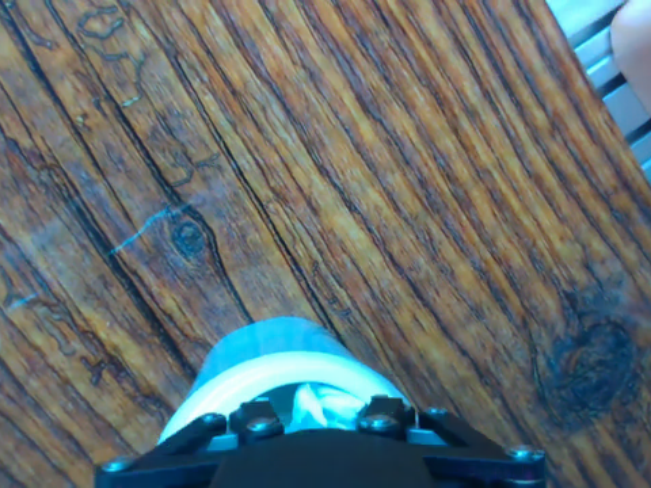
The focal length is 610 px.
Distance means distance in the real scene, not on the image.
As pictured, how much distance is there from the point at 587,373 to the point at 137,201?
33.7cm

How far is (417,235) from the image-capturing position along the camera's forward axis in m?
0.42

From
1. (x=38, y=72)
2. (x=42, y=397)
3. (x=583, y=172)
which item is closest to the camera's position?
(x=38, y=72)

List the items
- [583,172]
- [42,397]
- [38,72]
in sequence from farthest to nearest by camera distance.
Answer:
[583,172]
[42,397]
[38,72]

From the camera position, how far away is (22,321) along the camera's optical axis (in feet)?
1.27

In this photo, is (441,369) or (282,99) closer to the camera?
(282,99)

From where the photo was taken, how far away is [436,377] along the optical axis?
0.43 meters

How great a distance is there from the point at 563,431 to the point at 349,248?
210 millimetres

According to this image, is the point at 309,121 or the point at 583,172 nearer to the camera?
the point at 309,121

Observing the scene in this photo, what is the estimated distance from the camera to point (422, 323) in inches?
16.70

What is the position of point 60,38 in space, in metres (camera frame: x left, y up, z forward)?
(0.159, 0.123, 0.370)

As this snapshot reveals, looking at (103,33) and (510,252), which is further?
(510,252)

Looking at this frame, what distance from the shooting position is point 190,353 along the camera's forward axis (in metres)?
0.40

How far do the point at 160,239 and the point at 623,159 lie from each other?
0.32 meters

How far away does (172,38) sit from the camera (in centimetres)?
37.8

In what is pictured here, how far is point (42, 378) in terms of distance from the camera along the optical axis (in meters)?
0.39

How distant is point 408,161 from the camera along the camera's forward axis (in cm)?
40.9

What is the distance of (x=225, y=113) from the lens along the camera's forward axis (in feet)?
1.27

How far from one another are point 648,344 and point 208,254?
32.5 centimetres

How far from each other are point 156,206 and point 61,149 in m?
0.07

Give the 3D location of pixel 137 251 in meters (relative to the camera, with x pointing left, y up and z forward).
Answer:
(0.119, -0.005, 0.392)

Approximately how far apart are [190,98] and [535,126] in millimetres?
230

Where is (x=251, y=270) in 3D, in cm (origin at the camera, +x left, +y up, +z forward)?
(4.9, -1.7, 40.3)
